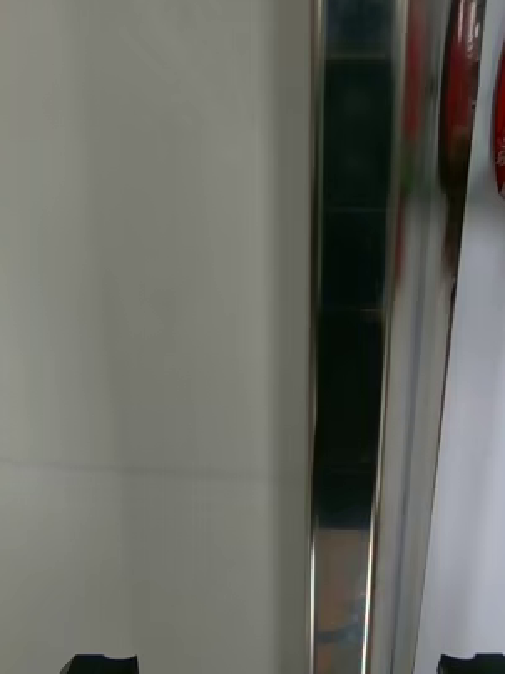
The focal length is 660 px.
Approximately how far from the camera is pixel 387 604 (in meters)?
0.12

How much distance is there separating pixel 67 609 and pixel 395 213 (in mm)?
131

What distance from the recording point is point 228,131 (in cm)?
11.8

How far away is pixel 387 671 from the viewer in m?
0.12

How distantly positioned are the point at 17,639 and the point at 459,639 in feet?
0.36

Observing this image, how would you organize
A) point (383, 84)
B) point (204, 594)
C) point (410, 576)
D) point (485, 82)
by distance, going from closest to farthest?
point (383, 84) < point (485, 82) < point (410, 576) < point (204, 594)

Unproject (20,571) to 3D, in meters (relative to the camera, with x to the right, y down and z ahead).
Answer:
(-0.056, 0.057, 0.162)

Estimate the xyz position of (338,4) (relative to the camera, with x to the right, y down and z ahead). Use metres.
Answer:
(0.010, -0.039, 0.078)

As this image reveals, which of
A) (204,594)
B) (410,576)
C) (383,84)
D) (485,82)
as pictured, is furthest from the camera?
(204,594)

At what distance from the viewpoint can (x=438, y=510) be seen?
0.13 meters

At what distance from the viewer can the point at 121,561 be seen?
15.6 centimetres

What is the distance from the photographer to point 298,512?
0.469 ft

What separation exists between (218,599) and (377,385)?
0.09 metres

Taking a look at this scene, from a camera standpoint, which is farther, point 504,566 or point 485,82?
point 504,566

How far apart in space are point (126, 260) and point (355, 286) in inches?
2.20

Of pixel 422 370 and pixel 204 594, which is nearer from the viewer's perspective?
pixel 422 370

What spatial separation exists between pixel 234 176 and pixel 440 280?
4.1 centimetres

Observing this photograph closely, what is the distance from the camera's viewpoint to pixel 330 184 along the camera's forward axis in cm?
8.6

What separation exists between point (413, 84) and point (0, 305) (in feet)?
0.31

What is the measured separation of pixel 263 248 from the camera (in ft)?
0.41

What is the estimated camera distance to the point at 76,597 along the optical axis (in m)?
0.16

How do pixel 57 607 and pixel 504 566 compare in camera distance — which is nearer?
pixel 504 566

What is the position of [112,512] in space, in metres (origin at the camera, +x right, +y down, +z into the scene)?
(-0.032, 0.040, 0.151)
